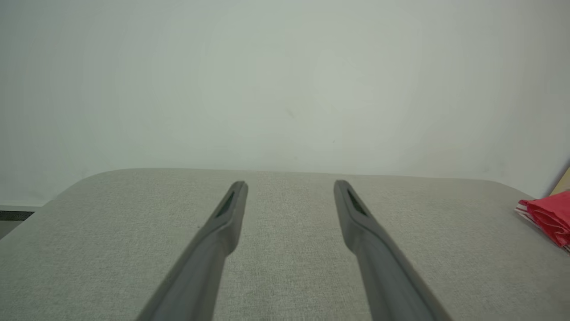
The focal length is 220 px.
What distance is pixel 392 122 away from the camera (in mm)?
628

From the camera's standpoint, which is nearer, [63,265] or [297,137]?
[63,265]

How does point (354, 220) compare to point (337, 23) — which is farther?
point (337, 23)

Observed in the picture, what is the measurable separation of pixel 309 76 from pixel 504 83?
570 mm

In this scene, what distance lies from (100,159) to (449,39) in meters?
0.993

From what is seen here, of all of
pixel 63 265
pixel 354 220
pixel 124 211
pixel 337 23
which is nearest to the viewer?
pixel 354 220

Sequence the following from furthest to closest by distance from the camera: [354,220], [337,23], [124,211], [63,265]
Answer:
[337,23], [124,211], [63,265], [354,220]

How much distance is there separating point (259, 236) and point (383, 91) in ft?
1.704

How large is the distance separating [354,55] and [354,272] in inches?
19.68

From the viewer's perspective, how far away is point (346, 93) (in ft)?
1.907

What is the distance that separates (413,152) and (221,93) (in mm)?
585

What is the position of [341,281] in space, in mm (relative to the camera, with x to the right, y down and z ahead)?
(54, 124, 208)

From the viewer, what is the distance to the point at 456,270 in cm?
22.7

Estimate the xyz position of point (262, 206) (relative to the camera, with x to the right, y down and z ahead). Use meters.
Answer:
(-0.032, 0.073, 0.301)

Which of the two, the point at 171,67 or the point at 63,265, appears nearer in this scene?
the point at 63,265

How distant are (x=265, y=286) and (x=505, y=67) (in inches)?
32.44

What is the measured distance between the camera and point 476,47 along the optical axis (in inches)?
21.80

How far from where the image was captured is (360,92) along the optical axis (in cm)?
58.3

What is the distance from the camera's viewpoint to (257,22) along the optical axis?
49.8cm

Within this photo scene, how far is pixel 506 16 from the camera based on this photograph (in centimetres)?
52.0

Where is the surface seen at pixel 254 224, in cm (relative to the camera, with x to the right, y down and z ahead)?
(-3.8, 8.7, 26.6)

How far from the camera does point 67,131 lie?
1.823 feet

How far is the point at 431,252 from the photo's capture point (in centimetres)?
24.7
